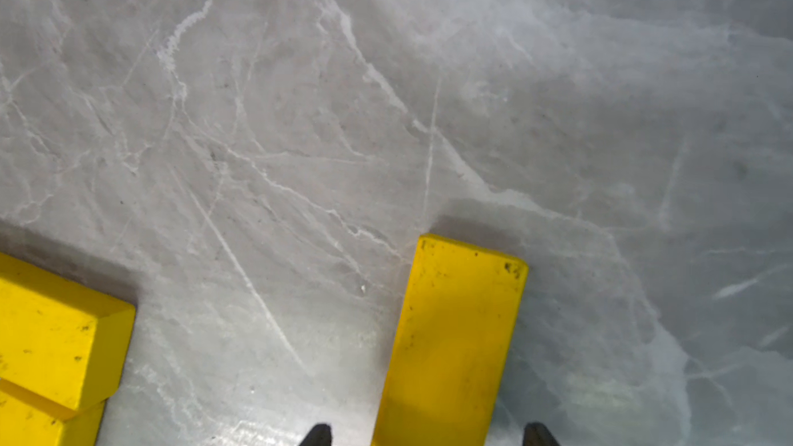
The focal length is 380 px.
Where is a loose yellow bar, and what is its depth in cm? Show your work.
Location: (449, 366)
Endpoints: (380, 402), (488, 428)
Size in the image = sqrt((488 - 380)**2 + (428 - 402)**2) = 111 px
Physical size ~ 3.0 cm
Distance from the camera = focal length * physical size / size in the image = 380 * 3.0 / 111 = 10.3 cm
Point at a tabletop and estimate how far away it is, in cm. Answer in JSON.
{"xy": [663, 69], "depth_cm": 10.7}
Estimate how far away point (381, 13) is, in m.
0.118
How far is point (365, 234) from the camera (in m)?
0.120
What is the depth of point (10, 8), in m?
0.136
